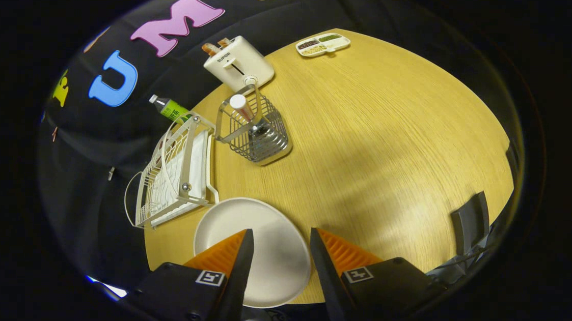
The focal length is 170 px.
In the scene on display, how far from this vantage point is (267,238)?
0.650ft

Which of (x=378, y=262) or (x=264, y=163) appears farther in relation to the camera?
(x=264, y=163)

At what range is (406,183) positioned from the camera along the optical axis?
15.1 centimetres

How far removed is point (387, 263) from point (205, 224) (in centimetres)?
26.1

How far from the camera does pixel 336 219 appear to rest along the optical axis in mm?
175

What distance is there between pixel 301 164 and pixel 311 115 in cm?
9.9

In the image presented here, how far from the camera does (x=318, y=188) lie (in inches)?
8.07

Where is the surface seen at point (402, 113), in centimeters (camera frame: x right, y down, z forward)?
(16.4, -7.7, 18.4)

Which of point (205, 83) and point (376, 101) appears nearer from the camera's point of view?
point (376, 101)

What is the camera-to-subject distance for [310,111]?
0.878 feet

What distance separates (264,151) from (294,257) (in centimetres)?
17.0

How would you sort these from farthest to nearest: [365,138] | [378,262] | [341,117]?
[341,117]
[365,138]
[378,262]

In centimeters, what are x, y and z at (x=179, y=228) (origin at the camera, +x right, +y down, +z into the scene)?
(-27.2, 19.7, 32.6)

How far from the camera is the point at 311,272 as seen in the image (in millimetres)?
148

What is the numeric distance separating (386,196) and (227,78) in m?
0.401

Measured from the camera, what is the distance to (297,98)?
0.981ft

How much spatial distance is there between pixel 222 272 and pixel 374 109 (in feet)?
0.888

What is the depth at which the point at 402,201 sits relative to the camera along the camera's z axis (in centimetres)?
14.5

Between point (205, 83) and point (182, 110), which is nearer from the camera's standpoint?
point (182, 110)

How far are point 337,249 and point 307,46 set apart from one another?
51.2 cm

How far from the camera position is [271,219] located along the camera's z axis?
0.205 meters

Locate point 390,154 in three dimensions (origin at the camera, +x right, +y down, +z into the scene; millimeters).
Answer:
(128, -10, 174)

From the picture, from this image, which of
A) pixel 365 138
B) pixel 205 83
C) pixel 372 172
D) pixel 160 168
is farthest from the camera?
pixel 205 83
